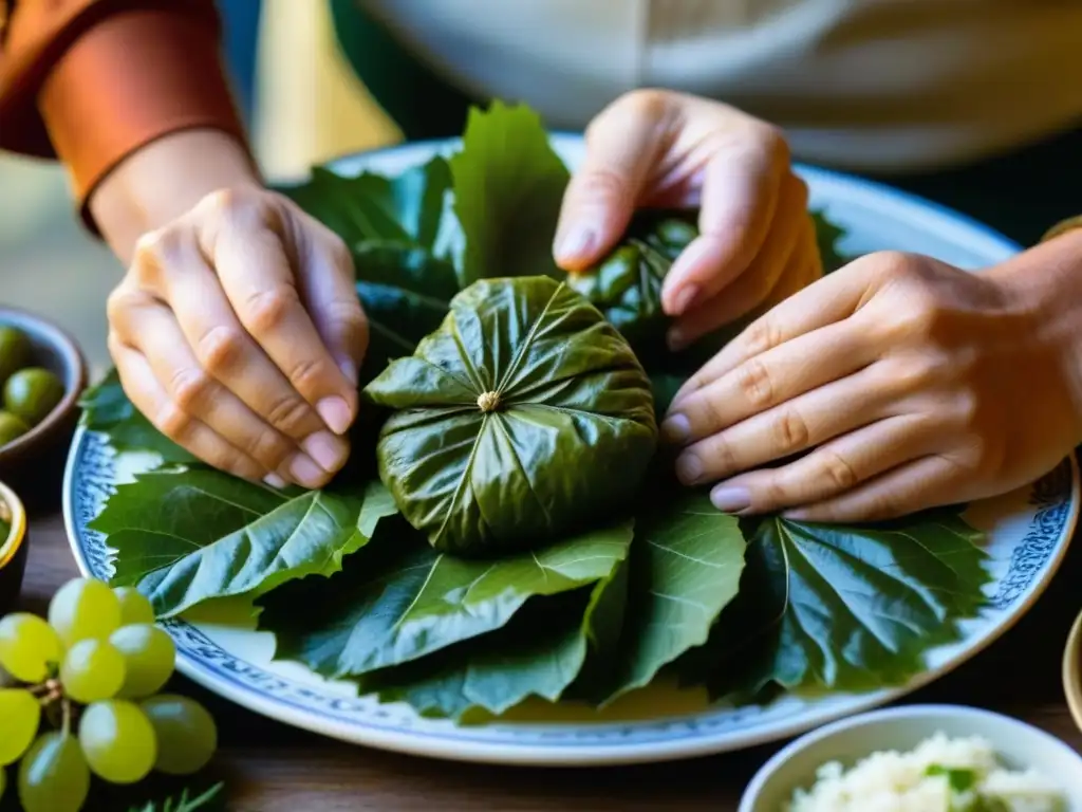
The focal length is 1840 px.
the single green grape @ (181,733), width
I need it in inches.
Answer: I'd put it at 0.8 in.
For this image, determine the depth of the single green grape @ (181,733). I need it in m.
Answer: Around 0.461 m.
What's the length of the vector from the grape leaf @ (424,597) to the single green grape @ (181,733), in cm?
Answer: About 7.4 cm.
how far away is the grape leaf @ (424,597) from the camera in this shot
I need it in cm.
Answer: Depth: 49.4 cm.
